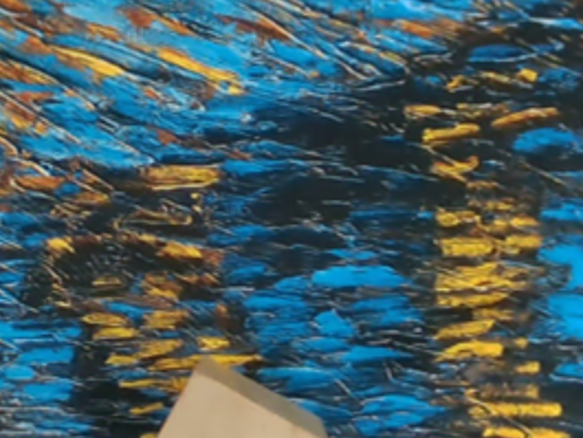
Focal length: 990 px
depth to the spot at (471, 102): 44.8 cm.
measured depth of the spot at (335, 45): 44.7 cm.
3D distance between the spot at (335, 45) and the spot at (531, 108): 8.9 cm.
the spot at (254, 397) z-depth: 39.5 cm.
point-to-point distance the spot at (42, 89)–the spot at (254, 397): 16.9 cm.
